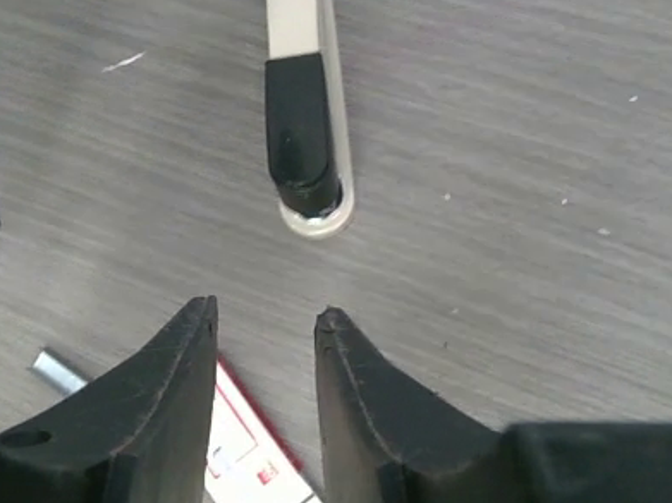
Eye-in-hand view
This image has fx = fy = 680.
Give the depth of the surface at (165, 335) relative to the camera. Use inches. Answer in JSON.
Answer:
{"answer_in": 4.6}
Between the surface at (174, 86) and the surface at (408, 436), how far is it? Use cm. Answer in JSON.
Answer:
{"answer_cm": 30.6}
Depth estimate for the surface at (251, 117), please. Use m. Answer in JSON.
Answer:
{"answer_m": 0.340}
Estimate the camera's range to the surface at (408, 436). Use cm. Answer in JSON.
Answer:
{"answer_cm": 7.7}
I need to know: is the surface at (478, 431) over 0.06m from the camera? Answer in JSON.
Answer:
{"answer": true}
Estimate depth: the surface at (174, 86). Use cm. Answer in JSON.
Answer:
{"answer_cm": 34.7}
